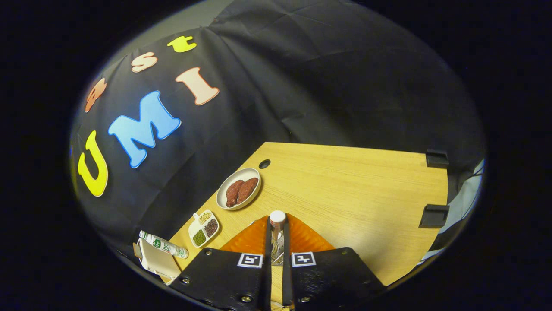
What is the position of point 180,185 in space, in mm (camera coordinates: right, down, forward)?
(-490, 142, 570)

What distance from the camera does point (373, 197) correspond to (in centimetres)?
23.4

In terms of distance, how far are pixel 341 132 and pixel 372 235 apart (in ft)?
2.154

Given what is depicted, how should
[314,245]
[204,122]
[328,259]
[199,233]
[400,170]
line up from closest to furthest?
[328,259]
[314,245]
[400,170]
[199,233]
[204,122]

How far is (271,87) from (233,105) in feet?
0.873

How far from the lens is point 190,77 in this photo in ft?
1.843

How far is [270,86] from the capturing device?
2.495 feet

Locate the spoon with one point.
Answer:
(279, 235)

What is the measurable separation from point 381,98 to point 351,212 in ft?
1.685

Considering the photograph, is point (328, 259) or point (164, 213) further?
point (164, 213)

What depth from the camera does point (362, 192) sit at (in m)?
0.260

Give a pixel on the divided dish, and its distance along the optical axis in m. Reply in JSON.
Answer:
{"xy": [204, 228], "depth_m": 0.376}

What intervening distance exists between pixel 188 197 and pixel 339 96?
93.3 centimetres

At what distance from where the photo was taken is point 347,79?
1.491 feet

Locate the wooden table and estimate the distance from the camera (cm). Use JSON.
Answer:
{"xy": [353, 194], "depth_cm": 26.8}

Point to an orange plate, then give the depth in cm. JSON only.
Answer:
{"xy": [302, 237], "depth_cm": 9.4}

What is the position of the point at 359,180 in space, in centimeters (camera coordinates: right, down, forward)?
(18.5, 5.1, 28.8)

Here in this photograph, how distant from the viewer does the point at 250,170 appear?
0.508 meters

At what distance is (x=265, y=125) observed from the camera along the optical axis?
906mm

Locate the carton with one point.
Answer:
(156, 261)

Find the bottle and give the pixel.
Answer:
(164, 244)

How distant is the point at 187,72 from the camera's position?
1.749ft

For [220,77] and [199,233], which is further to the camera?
[220,77]
